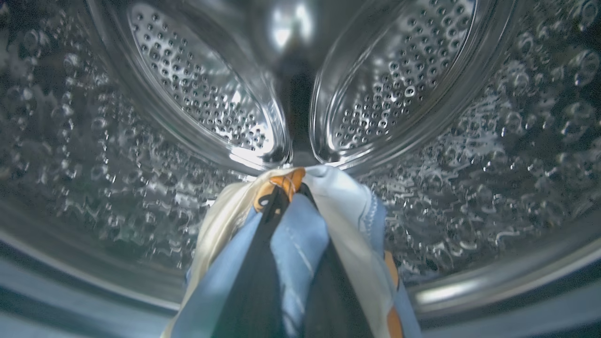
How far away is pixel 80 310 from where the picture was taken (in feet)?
0.455

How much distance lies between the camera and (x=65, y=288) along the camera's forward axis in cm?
13.9

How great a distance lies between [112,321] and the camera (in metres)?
0.146

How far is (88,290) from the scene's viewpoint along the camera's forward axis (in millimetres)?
146

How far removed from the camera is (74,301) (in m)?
0.139

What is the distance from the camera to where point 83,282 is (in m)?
0.147

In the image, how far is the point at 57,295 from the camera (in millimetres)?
135

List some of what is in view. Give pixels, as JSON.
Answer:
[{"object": "clothes", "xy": [301, 243]}, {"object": "shiny drum", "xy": [197, 94]}]
